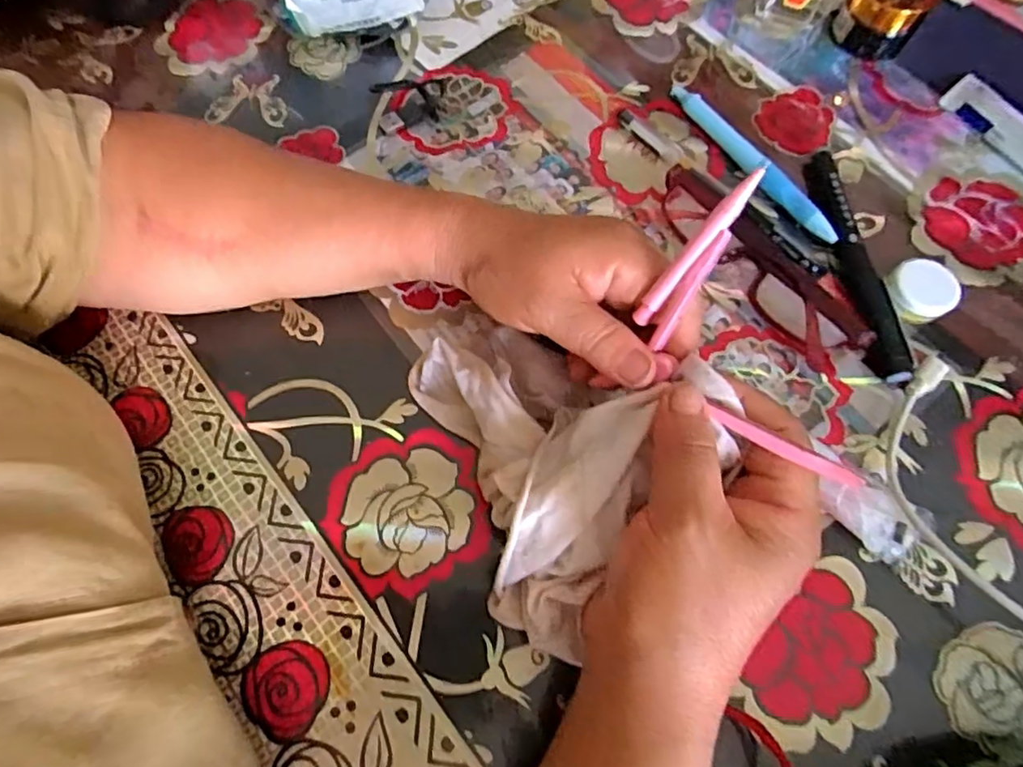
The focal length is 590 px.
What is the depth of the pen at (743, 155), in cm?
34.1
